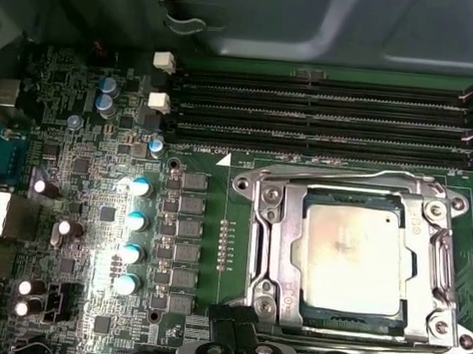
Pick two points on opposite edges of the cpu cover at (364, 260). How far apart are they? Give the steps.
Real span ≈ 8.3 cm
Opposite edges: (250, 255), (452, 265)
Span in the image = √((452 − 250)² + (265 − 255)²) = 202 px
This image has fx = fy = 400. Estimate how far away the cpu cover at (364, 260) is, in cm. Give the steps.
Distance = focal length × real span / span in the image = 400 × 8.3 / 202 = 16.4 cm
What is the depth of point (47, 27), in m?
0.184
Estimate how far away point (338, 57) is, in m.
0.188
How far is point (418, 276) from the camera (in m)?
0.158
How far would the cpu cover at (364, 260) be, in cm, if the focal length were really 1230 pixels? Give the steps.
Distance = focal length × real span / span in the image = 1230 × 8.3 / 202 = 50.5 cm
